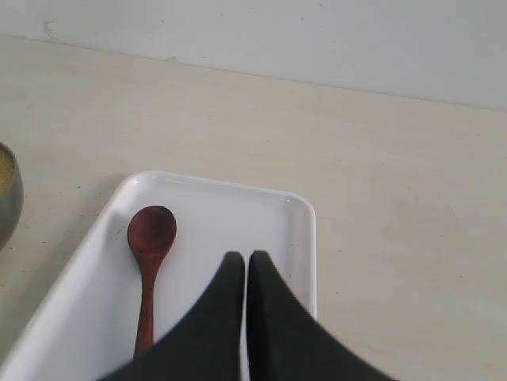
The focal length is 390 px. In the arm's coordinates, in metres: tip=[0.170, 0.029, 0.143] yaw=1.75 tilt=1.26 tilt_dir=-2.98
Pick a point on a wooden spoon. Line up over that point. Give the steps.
Wooden spoon: at (148, 262)
Spot straight below the gripper: below the image
Error right in the image: about -0.074 m
Error up in the image: about 0.131 m
Image right, in the arm's axes = (cos(yaw), sin(yaw)) = (cos(1.75), sin(1.75)) = (-0.178, 0.984)
Image up, in the arm's axes = (-sin(yaw), cos(yaw)) = (-0.984, -0.178)
Move = error right * image right + error up * image up = -0.074 * (-0.178, 0.984) + 0.131 * (-0.984, -0.178) = (-0.116, -0.096) m
New position = tip + move = (0.170, 0.029) + (-0.116, -0.096) = (0.054, -0.067) m
Length of the move = sqrt((-0.116)^2 + (-0.096)^2) = 0.151 m
Lined up to begin with (within 0.02 m)? 0.151 >= 0.02, so no
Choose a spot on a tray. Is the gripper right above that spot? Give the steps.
Tray: at (269, 218)
Spot straight below the gripper: below the image
Error right in the image: about 0.030 m
Error up in the image: about 0.203 m
Image right, in the arm's axes = (cos(yaw), sin(yaw)) = (cos(1.75), sin(1.75)) = (-0.178, 0.984)
Image up, in the arm's axes = (-sin(yaw), cos(yaw)) = (-0.984, -0.178)
Move = error right * image right + error up * image up = 0.030 * (-0.178, 0.984) + 0.203 * (-0.984, -0.178) = (-0.205, -0.007) m
New position = tip + move = (0.170, 0.029) + (-0.205, -0.007) = (-0.035, 0.022) m
Length of the move = sqrt((-0.205)^2 + (-0.007)^2) = 0.205 m
Lined up (within 0.02 m)? 0.205 >= 0.02, so no
